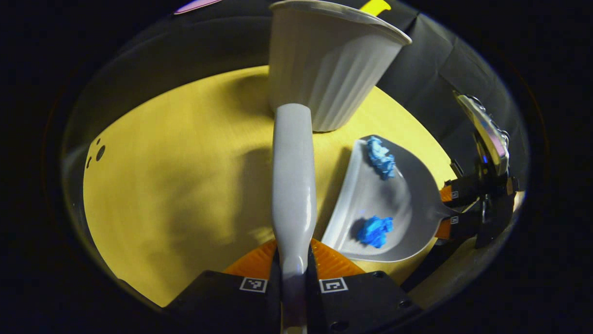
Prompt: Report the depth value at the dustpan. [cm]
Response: 22.1 cm

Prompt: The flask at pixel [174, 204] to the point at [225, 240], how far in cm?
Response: not in view

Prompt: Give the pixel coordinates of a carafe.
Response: not found

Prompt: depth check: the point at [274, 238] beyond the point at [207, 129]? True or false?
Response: false

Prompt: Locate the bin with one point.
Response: [329, 64]

